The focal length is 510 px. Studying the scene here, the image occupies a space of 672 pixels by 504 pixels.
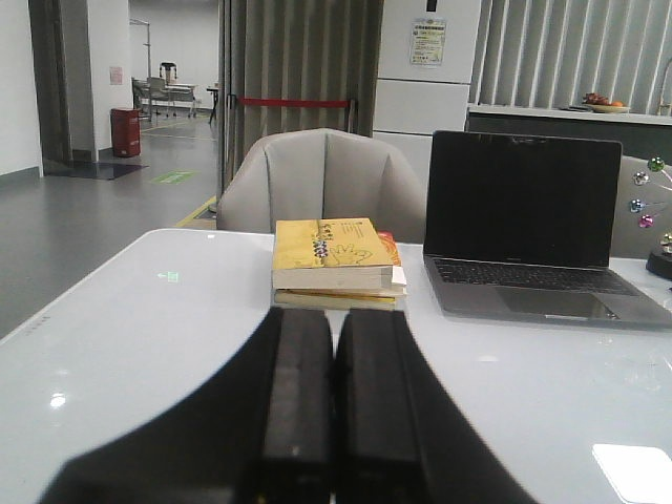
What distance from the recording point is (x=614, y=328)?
2.114 ft

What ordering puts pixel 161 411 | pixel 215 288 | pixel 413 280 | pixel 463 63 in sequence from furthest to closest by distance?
pixel 463 63 → pixel 413 280 → pixel 215 288 → pixel 161 411

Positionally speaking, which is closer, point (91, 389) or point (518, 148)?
point (91, 389)

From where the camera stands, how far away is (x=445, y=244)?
83.9cm

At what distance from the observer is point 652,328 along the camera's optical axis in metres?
0.646

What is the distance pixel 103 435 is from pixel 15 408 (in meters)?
0.087

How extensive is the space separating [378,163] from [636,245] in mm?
560

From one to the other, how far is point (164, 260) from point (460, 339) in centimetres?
44.6

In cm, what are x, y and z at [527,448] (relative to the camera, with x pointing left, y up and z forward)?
(-15.3, -17.7, 41.7)

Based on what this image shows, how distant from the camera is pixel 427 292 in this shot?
0.716 m

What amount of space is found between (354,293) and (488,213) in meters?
0.316

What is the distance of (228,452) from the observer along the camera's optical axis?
0.065m

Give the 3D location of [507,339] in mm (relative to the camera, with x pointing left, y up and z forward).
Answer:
(-197, -128, 597)

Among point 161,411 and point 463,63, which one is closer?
point 161,411

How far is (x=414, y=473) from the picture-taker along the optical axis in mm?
67

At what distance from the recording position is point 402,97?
321.2cm

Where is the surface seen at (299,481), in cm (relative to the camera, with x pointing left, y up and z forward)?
(0.5, -3.3, 6.9)

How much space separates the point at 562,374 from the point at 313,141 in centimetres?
81.7

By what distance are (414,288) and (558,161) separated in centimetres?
32.1

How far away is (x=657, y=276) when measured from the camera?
0.852 meters

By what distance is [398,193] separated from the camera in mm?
1162

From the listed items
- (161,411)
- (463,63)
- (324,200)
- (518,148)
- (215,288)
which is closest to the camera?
(161,411)

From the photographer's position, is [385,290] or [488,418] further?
[385,290]
